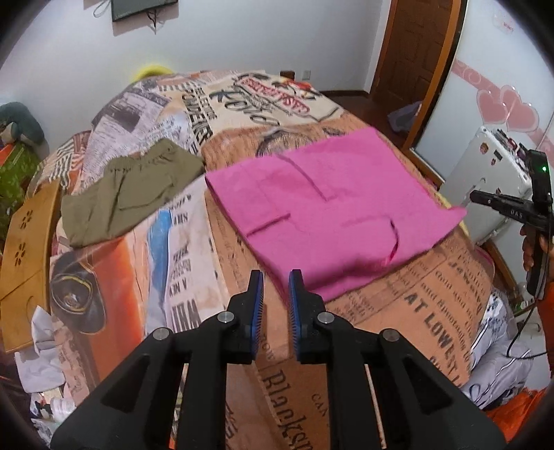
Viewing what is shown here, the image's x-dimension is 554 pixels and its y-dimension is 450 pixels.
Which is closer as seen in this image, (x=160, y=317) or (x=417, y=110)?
(x=160, y=317)

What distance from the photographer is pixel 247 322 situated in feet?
0.248

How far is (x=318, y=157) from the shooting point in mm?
305

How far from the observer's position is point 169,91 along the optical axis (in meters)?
0.481

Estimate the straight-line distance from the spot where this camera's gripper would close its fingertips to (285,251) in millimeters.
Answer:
50

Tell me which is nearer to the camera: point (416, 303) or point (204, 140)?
point (416, 303)

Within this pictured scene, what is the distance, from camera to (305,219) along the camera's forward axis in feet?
0.685

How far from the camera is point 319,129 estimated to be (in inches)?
15.86

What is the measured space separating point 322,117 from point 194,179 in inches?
13.08

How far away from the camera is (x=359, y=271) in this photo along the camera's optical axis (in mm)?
172

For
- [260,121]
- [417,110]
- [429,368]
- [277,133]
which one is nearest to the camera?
[429,368]

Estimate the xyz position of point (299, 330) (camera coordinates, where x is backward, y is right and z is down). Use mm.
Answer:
(-73, 8, 41)

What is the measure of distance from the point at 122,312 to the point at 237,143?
31.6cm

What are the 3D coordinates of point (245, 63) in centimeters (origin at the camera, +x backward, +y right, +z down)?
(-123.1, -24.2, -117.2)

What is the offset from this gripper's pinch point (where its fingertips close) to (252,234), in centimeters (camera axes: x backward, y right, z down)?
(-6.6, -2.3, -2.5)

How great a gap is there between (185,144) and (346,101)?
6.484 feet

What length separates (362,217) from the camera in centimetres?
21.6

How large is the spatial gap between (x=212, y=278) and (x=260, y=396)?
0.359 ft

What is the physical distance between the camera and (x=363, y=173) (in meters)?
0.301

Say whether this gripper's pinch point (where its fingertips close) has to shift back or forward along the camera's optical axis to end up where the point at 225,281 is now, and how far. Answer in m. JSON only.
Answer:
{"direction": "forward", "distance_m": 0.047}

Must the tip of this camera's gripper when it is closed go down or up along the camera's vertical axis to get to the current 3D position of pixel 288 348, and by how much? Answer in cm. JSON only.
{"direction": "down", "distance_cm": 5.8}

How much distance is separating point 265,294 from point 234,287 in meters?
0.027

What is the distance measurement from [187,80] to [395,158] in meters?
0.644

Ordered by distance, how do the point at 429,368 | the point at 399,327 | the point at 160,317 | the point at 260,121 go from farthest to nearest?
the point at 260,121
the point at 160,317
the point at 399,327
the point at 429,368

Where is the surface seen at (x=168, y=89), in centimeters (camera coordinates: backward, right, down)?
(-48.6, -33.1, -40.6)

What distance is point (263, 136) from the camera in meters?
0.356

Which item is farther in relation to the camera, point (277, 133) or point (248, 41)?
point (248, 41)
